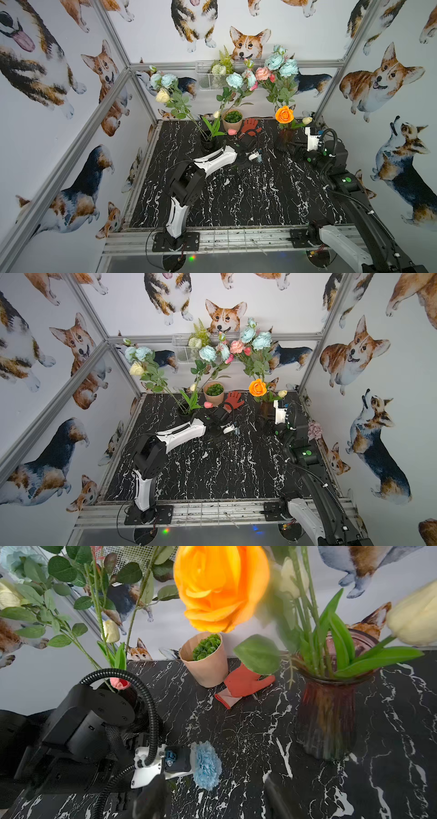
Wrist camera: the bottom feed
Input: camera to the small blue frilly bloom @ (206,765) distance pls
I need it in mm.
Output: 267 mm.
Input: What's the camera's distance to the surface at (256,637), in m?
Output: 0.194 m.
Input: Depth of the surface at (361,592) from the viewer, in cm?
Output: 42.3 cm.
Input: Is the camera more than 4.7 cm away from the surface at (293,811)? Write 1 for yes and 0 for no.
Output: 1
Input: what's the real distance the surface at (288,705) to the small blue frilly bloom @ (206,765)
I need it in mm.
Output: 273 mm.
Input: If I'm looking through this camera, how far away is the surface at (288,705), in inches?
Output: 17.7 in.
